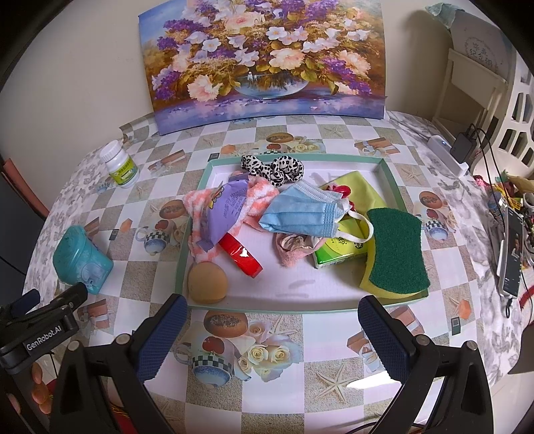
[request] On the horizontal interval spanning the centers of the blue face mask and the tan round sponge, which end, left or right, is the blue face mask at?
[reply] Right.
[request] If the image were flipped vertically, which would be further left, the blue face mask or the tan round sponge?
[reply] The tan round sponge.
